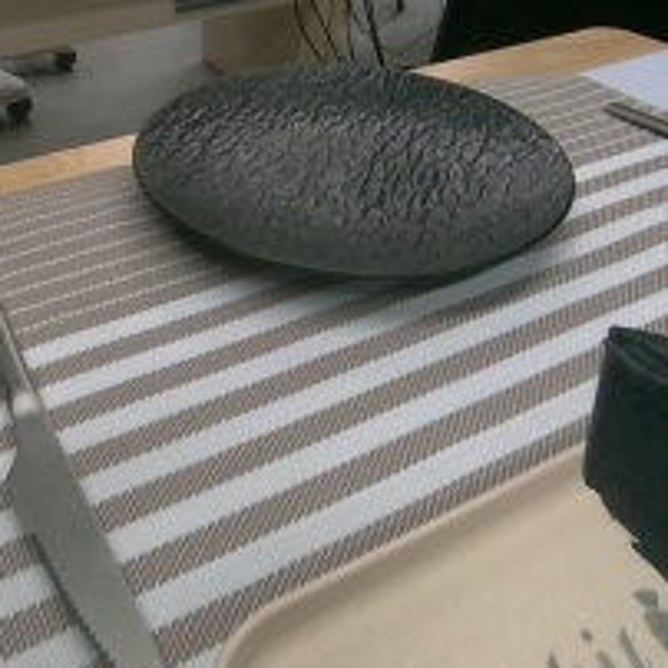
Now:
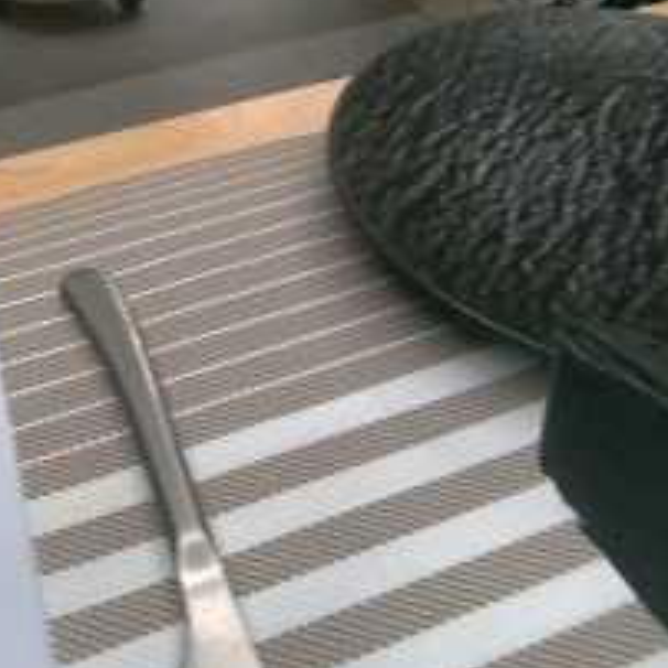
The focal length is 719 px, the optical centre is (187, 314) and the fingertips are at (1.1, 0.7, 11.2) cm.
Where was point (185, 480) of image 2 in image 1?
[22, 367]
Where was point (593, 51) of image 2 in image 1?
[336, 91]
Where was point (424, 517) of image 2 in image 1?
[194, 374]
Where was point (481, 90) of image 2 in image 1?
[254, 118]
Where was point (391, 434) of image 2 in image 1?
[174, 331]
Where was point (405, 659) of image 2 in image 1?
[172, 452]
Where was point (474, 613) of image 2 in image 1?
[223, 423]
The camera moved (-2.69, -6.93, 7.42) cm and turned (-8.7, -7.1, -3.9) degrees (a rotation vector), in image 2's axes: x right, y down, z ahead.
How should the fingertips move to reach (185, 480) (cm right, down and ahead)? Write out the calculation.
Match in image 1: (22, 367)
Lens distortion: small
Without the rotation = (22, 367) rotated by (8.7, 7.1, 3.9) degrees = (114, 249)
Disparity in y = 249 − 480 = -231 px
Pixels from centre = 249 − 314 = -65 px
Depth = (focal length × move down − pixels from centre × move ahead) ÷ disparity = (719 × (-6.93) − (-65) × 7.42) ÷ (-231) = (-4982.67 − (-482.3)) ÷ (-231) = -4500.37 ÷ (-231) = 19.5 cm
Right of the camera = (x − centre x) × depth ÷ focal length = (185 − 187) × 19.5 ÷ 719 = -0.1 cm
Down from the camera = (y − centre y) × depth ÷ focal length = (480 − 314) × 19.5 ÷ 719 = 4.5 cm
From the fingertips = (right, down, depth) − fingertips = (-0.1, 4.5, 19.5) − (1.1, 0.7, 11.2) = (-1.2, 3.8, 8.3) cm
Would closing now pinch that exact spot? no
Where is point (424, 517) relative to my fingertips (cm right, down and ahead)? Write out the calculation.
Match in image 1: (194, 374)
Lens distortion: small
Without the rotation = (194, 374) rotated by (8.7, 7.1, 3.9) degrees = (283, 268)
Disparity in y = 268 − 517 = -249 px
Pixels from centre = 268 − 314 = -46 px
Depth = (focal length × move down − pixels from centre × move ahead) ÷ disparity = (719 × (-6.93) − (-46) × 7.42) ÷ (-249) = (-4982.67 − (-341.32)) ÷ (-249) = -4641.35 ÷ (-249) = 18.6 cm
Right of the camera = (x − centre x) × depth ÷ focal length = (424 − 187) × 18.6 ÷ 719 = 6.1 cm
Down from the camera = (y − centre y) × depth ÷ focal length = (517 − 314) × 18.6 ÷ 719 = 5.3 cm
From the fingertips = (right, down, depth) − fingertips = (6.1, 5.3, 18.6) − (1.1, 0.7, 11.2) = (5.0, 4.6, 7.4) cm
Would closing now pinch that exact spot? no
